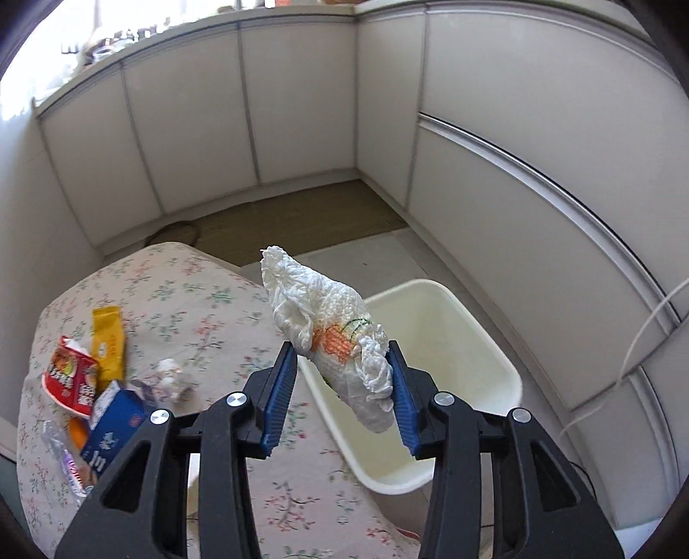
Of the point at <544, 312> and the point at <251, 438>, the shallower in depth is the point at <251, 438>.
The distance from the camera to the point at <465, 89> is 15.5 inches.
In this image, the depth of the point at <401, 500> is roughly 14.1 inches.
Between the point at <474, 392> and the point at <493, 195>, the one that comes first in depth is the point at <474, 392>.
